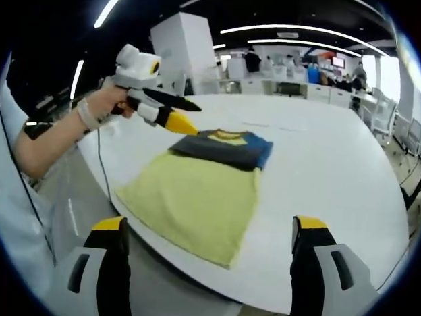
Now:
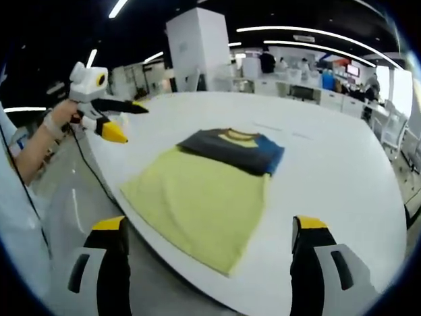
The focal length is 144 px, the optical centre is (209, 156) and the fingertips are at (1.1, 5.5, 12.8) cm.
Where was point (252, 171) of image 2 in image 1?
[243, 167]
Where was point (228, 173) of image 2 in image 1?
[219, 171]
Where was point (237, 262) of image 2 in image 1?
[236, 254]
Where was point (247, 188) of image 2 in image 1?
[238, 183]
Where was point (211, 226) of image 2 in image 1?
[207, 222]
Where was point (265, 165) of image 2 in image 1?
[255, 160]
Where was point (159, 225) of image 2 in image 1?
[157, 225]
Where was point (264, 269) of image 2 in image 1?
[262, 259]
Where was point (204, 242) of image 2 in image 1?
[202, 237]
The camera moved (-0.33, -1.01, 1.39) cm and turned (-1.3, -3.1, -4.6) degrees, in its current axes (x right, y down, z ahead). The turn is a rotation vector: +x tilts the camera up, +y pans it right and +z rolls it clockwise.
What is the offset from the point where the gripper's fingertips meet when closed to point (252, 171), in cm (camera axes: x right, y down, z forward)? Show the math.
Match in image 1: (243, 167)
Lens distortion: small
Corrected for the turn = (243, 167) rotated by (1.3, 3.1, 4.6) degrees = (250, 167)
Shift in y = 167 - 171 = -4 px, too small to triangulate
Estimated depth ≈ 35.8 cm
Right of the camera ≈ 11.2 cm
Down from the camera ≈ 3.9 cm
From the fingertips = (right, down, depth) - fingertips = (11.2, 3.9, 35.8) - (1.1, 5.5, 12.8) = (10.1, -1.6, 23.0) cm
Between the fingers? no
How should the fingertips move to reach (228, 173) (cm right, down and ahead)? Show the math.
Match in image 1: (219, 171)
Lens distortion: small
Corrected for the turn = (219, 171) rotated by (1.3, 3.1, 4.6) degrees = (226, 169)
Shift in y = 169 - 173 = -4 px, too small to triangulate
Estimated depth ≈ 36.5 cm
Right of the camera = (x - centre x) × depth / focal length = (228 - 209) × 36.5 / 144 = 4.8 cm
Down from the camera = (y - centre y) × depth / focal length = (173 - 156) × 36.5 / 144 = 4.3 cm
From the fingertips = (right, down, depth) - fingertips = (4.8, 4.3, 36.5) - (1.1, 5.5, 12.8) = (3.7, -1.2, 23.7) cm
Between the fingers? no
